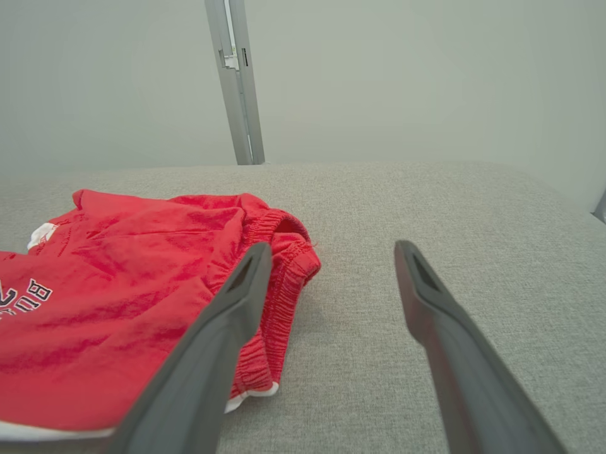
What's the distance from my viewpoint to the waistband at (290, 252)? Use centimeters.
18 cm.
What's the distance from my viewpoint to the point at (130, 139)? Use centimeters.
72 cm.
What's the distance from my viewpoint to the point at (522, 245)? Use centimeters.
28 cm.
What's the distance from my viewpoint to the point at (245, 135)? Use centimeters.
71 cm.
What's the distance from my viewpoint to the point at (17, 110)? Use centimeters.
68 cm.
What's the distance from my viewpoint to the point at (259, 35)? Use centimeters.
60 cm.
